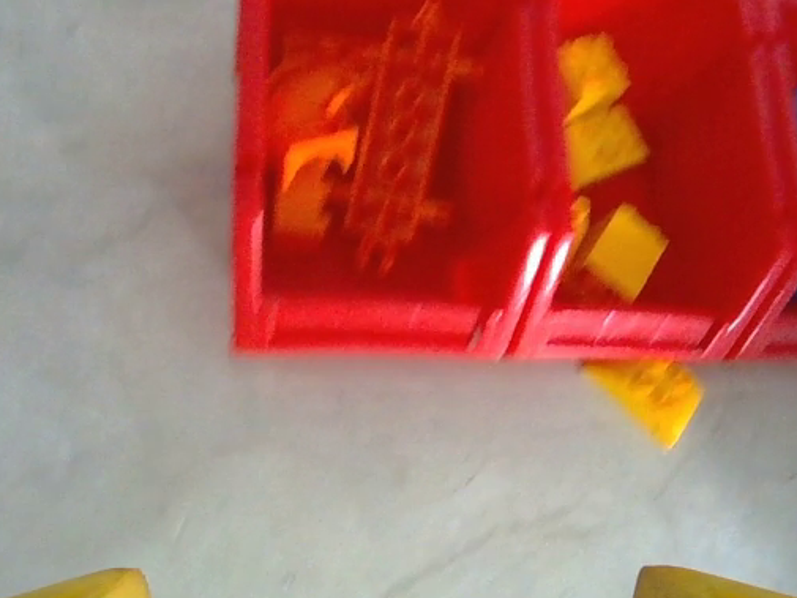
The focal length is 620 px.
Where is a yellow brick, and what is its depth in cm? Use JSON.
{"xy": [651, 395], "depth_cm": 31.1}
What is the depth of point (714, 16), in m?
0.300
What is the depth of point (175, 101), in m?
0.293
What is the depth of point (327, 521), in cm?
27.6
